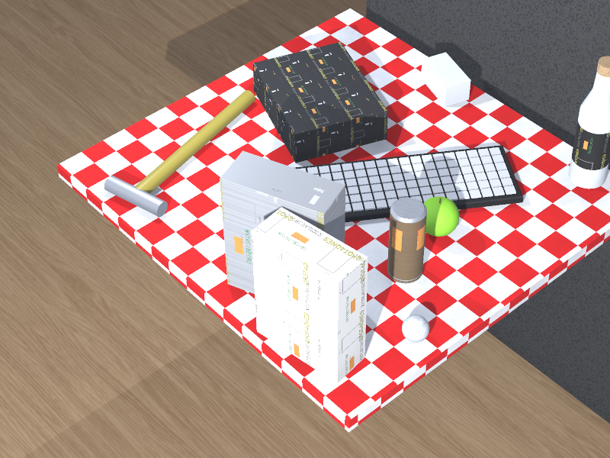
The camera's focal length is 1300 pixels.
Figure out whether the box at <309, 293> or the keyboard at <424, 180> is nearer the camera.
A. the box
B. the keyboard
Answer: A
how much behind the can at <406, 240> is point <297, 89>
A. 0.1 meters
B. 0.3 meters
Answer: B
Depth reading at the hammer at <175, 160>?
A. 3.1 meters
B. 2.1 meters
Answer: B
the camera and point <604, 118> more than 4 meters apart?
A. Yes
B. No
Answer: B
